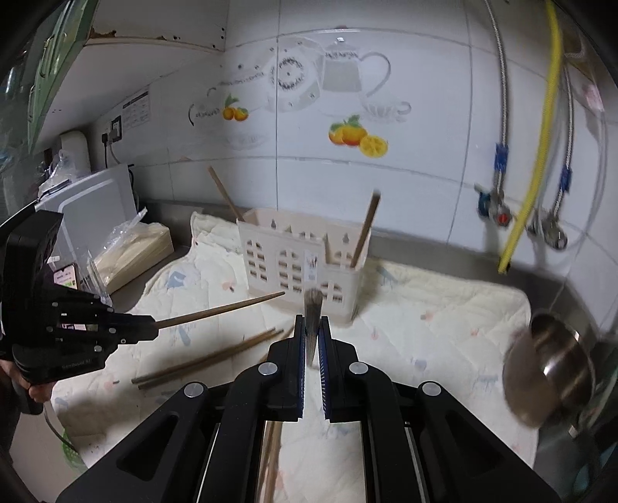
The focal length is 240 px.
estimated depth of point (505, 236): 31.6 cm
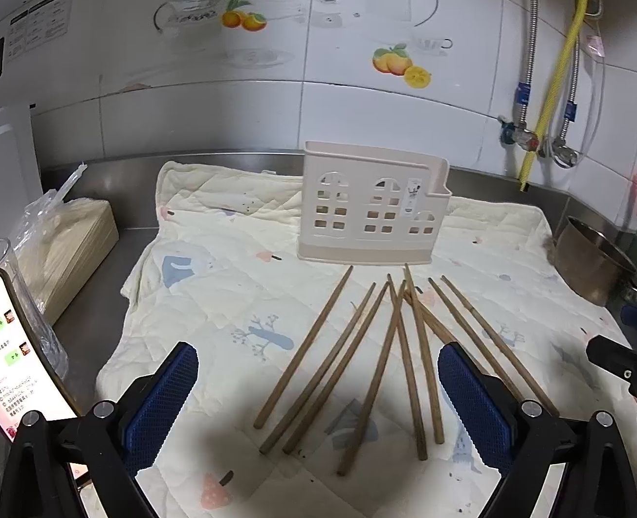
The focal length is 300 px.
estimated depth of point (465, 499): 14.8 cm
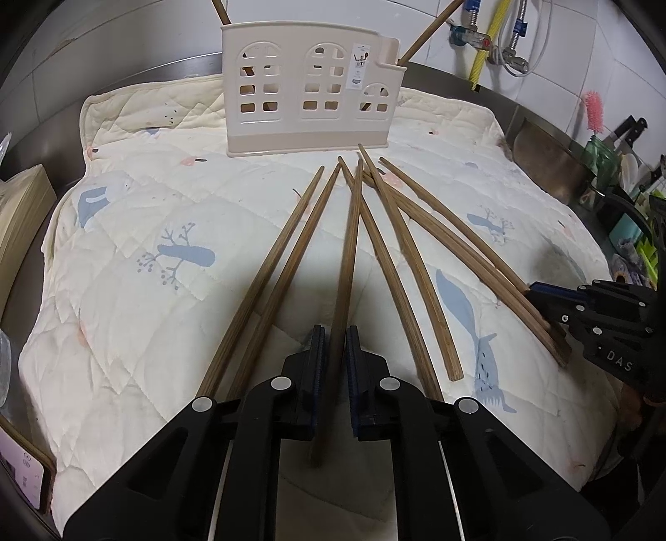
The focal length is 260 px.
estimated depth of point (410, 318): 13.6 cm
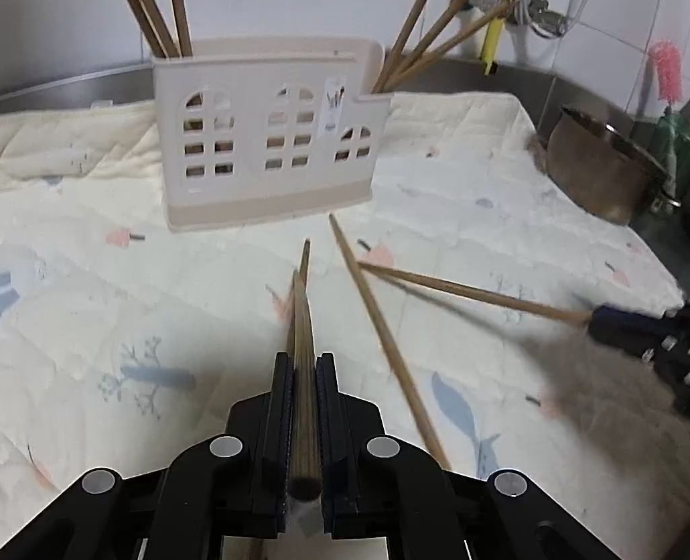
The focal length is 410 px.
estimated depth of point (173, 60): 21.9 cm
